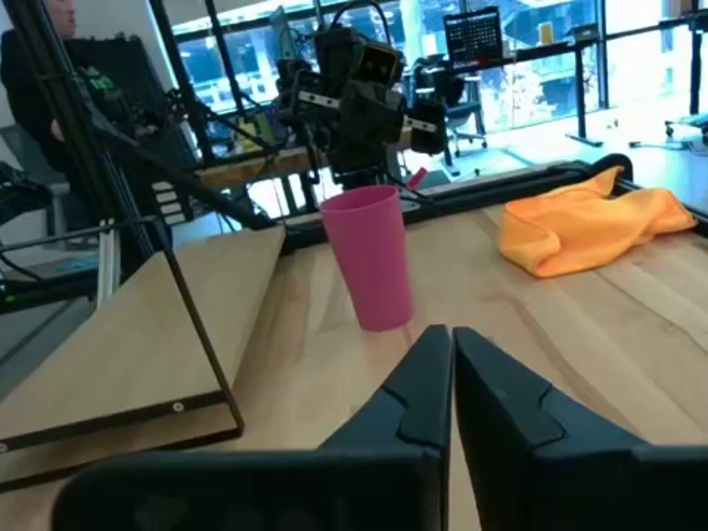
How far would the fingers have to move in a straight line to touch the cup at x=363, y=220? Roughly is fine. The gap is 33cm.
